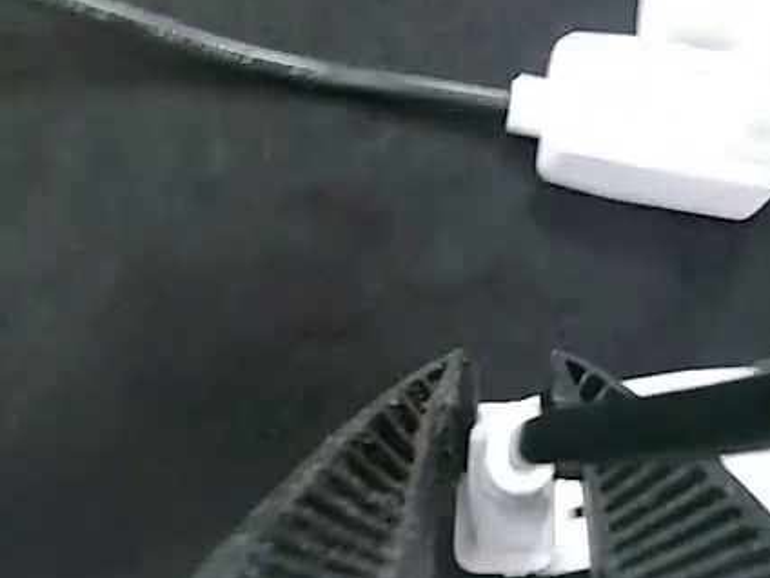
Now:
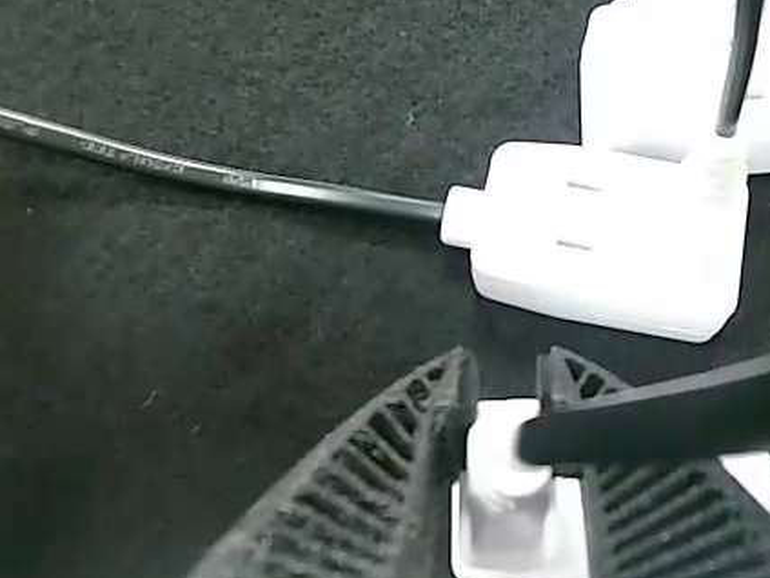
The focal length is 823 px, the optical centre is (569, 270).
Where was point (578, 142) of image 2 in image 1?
[635, 32]
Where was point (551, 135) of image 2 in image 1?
[606, 25]
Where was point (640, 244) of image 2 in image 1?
[692, 115]
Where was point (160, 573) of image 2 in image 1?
[202, 351]
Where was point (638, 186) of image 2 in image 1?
[695, 66]
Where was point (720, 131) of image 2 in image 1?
out of view
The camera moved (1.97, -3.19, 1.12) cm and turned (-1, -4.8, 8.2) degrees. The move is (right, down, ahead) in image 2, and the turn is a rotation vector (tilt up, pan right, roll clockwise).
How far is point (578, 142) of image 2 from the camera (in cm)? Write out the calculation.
In image 1: (635, 32)
Lens distortion: small
With the camera's turn undone = (635, 32) rotated by (1, 4.8, -8.2) degrees = (669, 2)
Parallax in y = 2 - 142 = -140 px
Pixels from centre = 2 - 270 = -268 px
Depth = (focal length × move down - pixels from centre × move ahead) / parallax = (823 × (-3.19) - (-268) × 1.12) / (-140) = (-2625.37 - (-300.16)) / (-140) = -2325.21 / (-140) = 16.6 cm
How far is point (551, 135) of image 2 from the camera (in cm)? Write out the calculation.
In image 1: (606, 25)
Lens distortion: small
With the camera's turn undone = (606, 25) rotated by (1, 4.8, -8.2) degrees = (639, 0)
Parallax in y = 0 - 135 = -135 px
Pixels from centre = 0 - 270 = -270 px
Depth = (focal length × move down - pixels from centre × move ahead) / parallax = (823 × (-3.19) - (-270) × 1.12) / (-135) = (-2625.37 - (-302.4)) / (-135) = -2322.97 / (-135) = 17.2 cm
